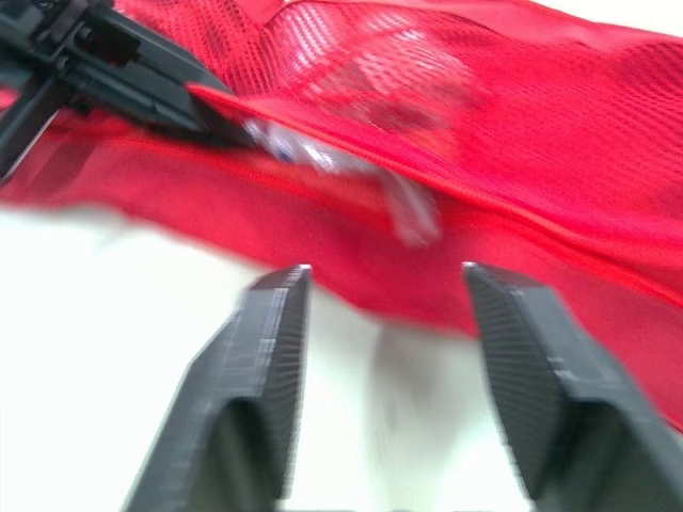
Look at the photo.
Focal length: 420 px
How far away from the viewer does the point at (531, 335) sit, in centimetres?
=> I'd say 6.7 centimetres.
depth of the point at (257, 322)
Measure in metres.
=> I'd estimate 0.070 metres.
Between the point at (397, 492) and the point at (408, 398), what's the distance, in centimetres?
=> Around 2.5 centimetres.
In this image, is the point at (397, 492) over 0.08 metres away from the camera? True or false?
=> true
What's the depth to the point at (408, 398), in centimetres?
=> That's 12.3 centimetres.
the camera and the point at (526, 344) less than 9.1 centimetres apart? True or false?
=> true
